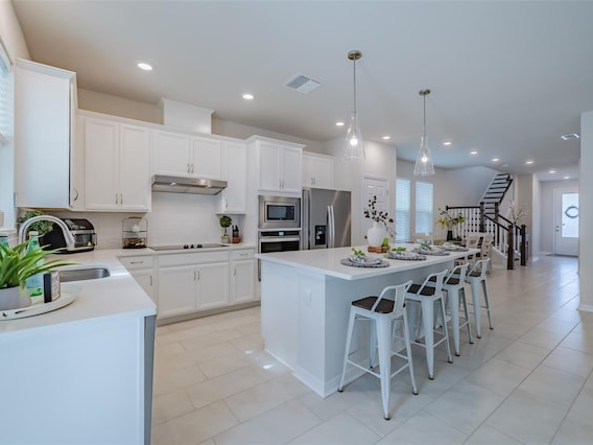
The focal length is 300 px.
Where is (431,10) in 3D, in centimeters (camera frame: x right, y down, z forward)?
(98, -153, 216)

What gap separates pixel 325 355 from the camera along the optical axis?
220 centimetres

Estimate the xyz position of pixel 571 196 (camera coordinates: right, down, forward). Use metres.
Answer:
(9.46, -0.87, 10.19)

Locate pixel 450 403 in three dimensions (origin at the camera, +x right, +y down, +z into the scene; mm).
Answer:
(1060, 1247, 2055)

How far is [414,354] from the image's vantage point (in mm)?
2798

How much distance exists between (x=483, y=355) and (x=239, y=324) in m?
2.56

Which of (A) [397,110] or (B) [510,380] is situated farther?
(A) [397,110]

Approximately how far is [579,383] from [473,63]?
2.86 metres

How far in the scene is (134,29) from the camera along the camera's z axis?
247cm

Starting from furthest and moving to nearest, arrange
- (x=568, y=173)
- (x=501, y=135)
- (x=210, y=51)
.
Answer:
(x=568, y=173), (x=501, y=135), (x=210, y=51)

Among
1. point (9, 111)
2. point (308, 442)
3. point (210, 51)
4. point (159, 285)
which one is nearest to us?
point (308, 442)

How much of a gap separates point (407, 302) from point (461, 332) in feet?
2.97

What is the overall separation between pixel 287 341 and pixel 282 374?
0.87ft

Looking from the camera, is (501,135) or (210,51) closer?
(210,51)

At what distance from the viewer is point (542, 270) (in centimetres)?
738

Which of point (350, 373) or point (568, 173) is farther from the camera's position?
point (568, 173)

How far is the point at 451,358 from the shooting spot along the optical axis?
268cm

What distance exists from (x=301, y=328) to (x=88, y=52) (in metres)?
3.11

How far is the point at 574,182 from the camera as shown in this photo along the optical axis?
10.1m

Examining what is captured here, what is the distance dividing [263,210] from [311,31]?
239 cm

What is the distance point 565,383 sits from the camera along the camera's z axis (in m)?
2.29

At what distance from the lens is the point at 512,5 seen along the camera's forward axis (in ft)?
6.85

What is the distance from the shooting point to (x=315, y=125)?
15.9 ft
